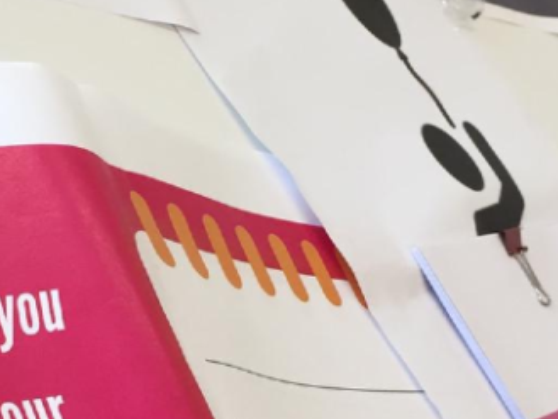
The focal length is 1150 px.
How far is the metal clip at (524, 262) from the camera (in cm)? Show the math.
Edges: (510, 225), (543, 306)
Physical span ~ 4.1 cm
Apparent span = sqrt((543 - 510)**2 + (306 - 225)**2) = 87 px
Distance = focal length * physical span / apparent span = 1150 * 4.1 / 87 = 54.2 cm
